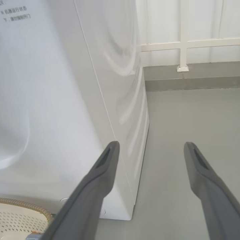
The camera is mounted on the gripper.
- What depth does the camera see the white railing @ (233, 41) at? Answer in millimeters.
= 759
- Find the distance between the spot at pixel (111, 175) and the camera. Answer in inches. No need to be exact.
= 3
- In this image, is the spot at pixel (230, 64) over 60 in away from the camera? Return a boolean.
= false
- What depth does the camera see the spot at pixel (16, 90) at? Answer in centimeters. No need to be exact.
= 23
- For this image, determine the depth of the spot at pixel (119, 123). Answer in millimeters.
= 307
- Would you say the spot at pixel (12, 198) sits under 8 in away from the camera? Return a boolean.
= false
